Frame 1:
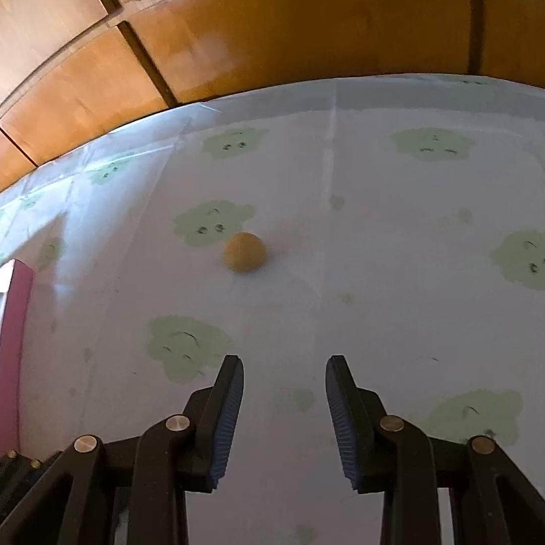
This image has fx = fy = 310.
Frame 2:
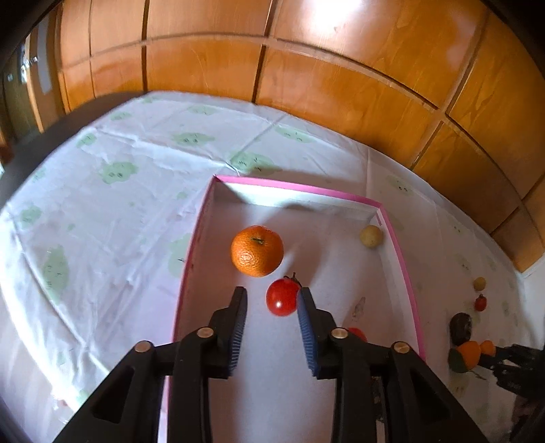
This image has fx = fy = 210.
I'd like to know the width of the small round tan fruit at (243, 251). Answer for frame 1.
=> Approx. 28 mm
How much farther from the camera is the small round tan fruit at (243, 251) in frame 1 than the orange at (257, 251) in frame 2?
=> 48 mm
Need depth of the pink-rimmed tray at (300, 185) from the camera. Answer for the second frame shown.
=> Approx. 203 mm
